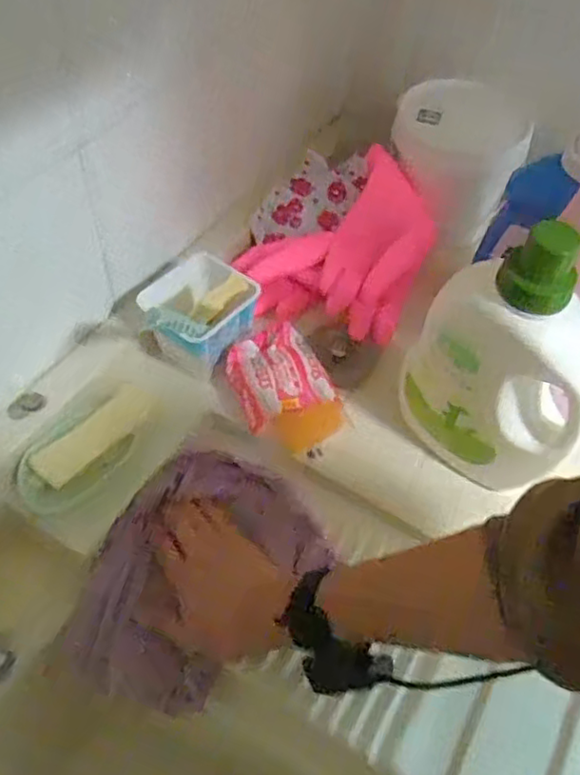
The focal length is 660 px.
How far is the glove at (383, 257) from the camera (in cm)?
78.9
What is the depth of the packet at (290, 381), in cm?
69.1
